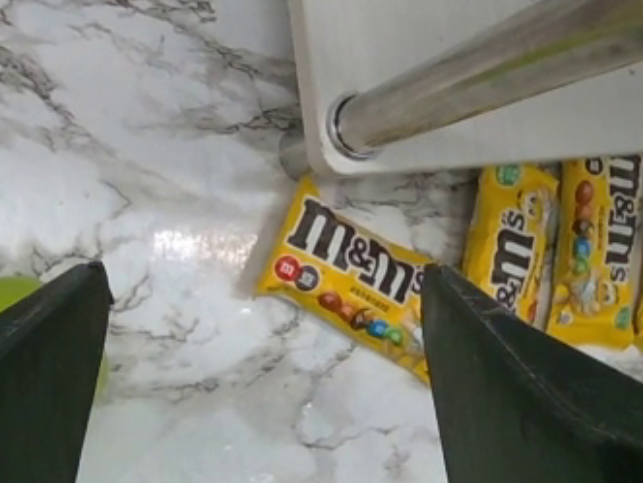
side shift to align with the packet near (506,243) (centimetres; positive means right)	12
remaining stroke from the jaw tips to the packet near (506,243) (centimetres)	16
